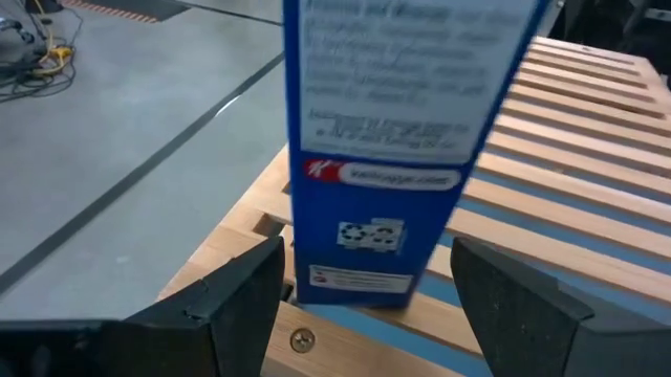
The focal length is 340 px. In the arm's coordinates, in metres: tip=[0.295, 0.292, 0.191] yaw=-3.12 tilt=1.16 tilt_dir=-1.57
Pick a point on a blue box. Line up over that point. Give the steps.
Blue box: pixel (402, 66)
Going straight down, the gripper lands at: (365, 275)
Offset right in the picture ≈ 0.000 m
Offset up in the picture ≈ -0.006 m (as if seen from straight overhead; perspective puts the point's pixel above the landing spot)
Picture right, in the arm's axes = (cos(yaw), sin(yaw)) = (cos(-3.12), sin(-3.12)) = (-1.000, -0.022)
Picture up, in the arm's axes = (-sin(yaw), cos(yaw)) = (0.022, -1.000)
Move = offset right × picture right + offset up × picture up = 0.000 × (-1.000, -0.022) + (-0.006) × (0.022, -1.000) = (0.000, 0.006) m
Target = tip + move = (0.295, 0.292) + (0.000, 0.006) = (0.295, 0.298) m
Length of the move = √(0.000² + 0.006²) = 0.006 m
Lined up before the move (within 0.02 m)? 0.006 < 0.02, so yes
